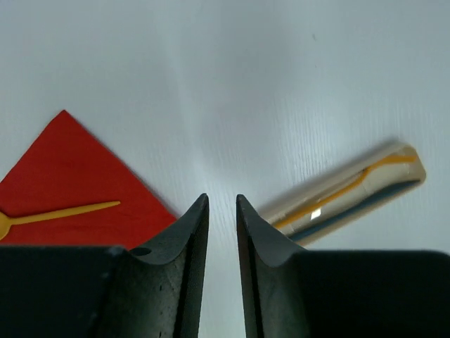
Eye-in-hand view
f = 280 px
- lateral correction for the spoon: left
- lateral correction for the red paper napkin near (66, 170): left
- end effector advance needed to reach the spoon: 6.8 centimeters
